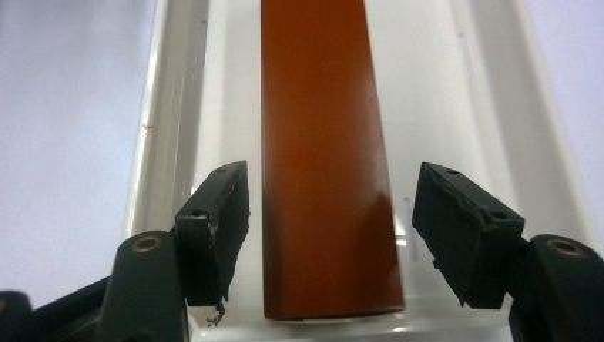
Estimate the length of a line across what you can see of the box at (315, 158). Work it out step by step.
True size: about 4.7 cm
Edges: (262, 160), (384, 157)
Size in the image = sqrt((384 - 262)^2 + (160 - 157)^2) = 122 px
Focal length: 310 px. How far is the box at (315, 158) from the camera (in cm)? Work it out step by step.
Distance = focal length * true size / size in the image = 310 * 4.7 / 122 = 11.9 cm
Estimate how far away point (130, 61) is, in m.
0.185
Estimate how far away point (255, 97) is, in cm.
18.5
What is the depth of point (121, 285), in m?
0.054
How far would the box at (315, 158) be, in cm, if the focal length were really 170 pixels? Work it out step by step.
Distance = focal length * true size / size in the image = 170 * 4.7 / 122 = 6.5 cm
